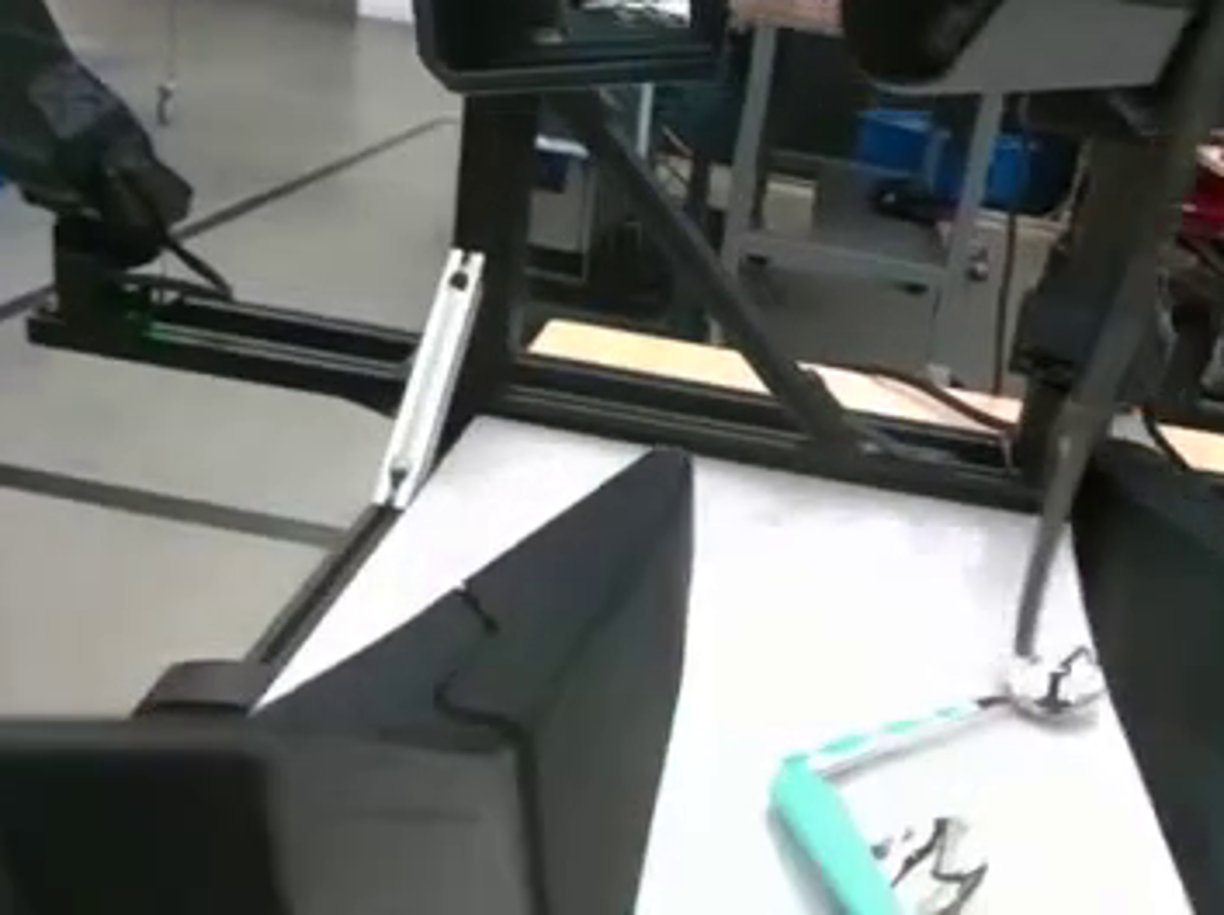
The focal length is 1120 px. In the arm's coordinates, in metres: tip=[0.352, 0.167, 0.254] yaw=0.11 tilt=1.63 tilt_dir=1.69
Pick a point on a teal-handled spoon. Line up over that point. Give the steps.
Teal-handled spoon: at (826, 830)
Spot straight below the gripper: (879, 485)
Error right in the picture ≈ 0.037 m (measured in the arm's xy plane; from this camera angle, the point appears left of the landing spot)
Error up in the picture ≈ 0.220 m (measured in the arm's xy plane; from this camera angle, the point appears below the landing spot)
Picture right, in the arm's axes = (cos(yaw), sin(yaw)) = (cos(0.11), sin(0.11)) = (0.994, 0.110)
Picture up, in the arm's axes = (-sin(yaw), cos(yaw)) = (-0.110, 0.994)
Move = error right * picture right + error up * picture up = 0.037 * (0.994, 0.110) + 0.220 * (-0.110, 0.994) = (0.013, 0.223) m
New position = tip + move = (0.352, 0.167) + (0.013, 0.223) = (0.365, 0.390) m
Distance to move = sqrt(0.013^2 + 0.223^2) = 0.223 m
Lined up before the move (within 0.02 m)? 0.223 >= 0.02, so no
